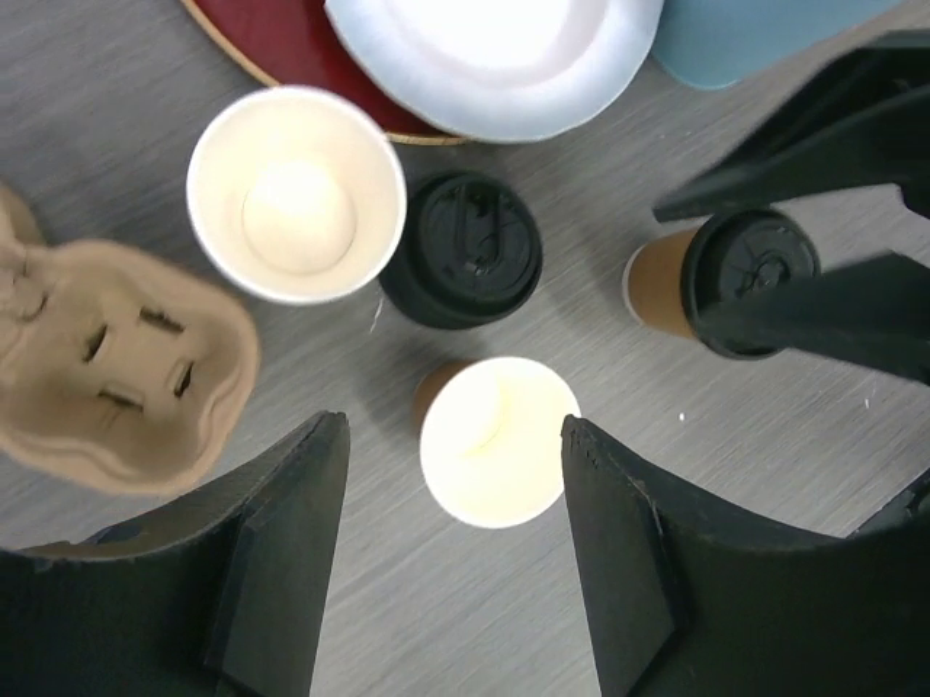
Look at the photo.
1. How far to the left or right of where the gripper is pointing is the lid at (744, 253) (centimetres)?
15.5 right
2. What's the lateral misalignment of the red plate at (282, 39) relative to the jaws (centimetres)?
9.8 left
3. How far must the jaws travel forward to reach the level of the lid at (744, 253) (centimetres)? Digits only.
15.4
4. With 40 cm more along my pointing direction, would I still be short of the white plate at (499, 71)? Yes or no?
No
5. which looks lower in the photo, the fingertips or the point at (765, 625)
The point at (765, 625)
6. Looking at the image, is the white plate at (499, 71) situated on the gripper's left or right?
right
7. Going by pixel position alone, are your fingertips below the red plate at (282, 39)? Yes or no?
Yes
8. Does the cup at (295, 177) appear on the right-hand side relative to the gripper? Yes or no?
No
